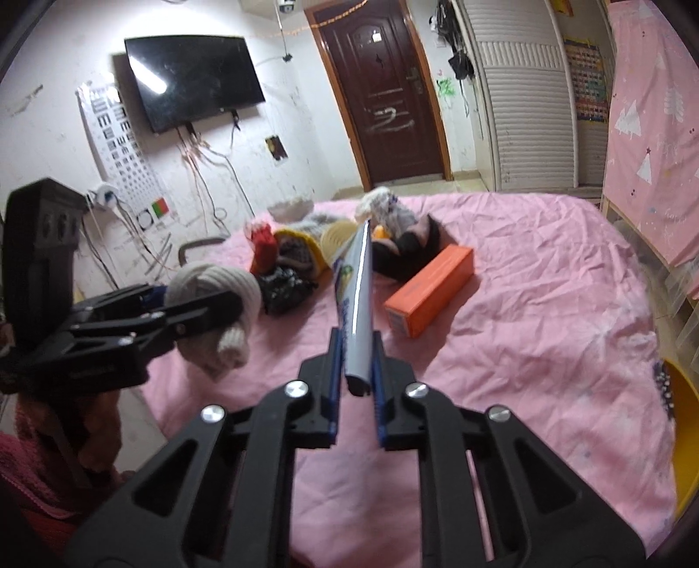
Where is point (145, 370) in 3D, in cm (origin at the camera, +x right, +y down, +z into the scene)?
(-8.7, 4.0, 8.2)

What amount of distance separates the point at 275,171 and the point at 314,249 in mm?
1690

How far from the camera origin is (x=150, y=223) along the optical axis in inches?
32.79

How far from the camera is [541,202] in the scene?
0.256 metres

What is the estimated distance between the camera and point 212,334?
0.129 meters

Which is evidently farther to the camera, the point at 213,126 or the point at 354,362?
the point at 213,126

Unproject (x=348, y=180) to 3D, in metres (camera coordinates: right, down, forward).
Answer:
(-0.054, -0.975, 2.647)

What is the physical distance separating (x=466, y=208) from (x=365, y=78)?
239.3 centimetres

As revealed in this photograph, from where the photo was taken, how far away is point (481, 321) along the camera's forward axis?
0.168 metres

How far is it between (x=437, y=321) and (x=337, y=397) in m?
0.122

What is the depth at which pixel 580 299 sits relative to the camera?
144 mm

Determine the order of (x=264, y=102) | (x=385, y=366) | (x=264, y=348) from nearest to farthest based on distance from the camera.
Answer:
(x=385, y=366)
(x=264, y=348)
(x=264, y=102)

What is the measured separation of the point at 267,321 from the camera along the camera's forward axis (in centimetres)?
23.5

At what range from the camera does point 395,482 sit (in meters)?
0.103

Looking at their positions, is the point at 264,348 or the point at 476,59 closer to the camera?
the point at 264,348

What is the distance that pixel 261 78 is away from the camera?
1.500 metres

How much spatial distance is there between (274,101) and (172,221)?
52.13 inches

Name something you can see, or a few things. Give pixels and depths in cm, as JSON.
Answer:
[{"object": "orange box", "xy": [430, 289], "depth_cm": 17.8}, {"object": "purple-and-white toothpaste tube", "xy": [356, 297], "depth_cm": 11.8}, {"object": "black crumpled bag", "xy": [284, 291], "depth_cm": 21.4}]
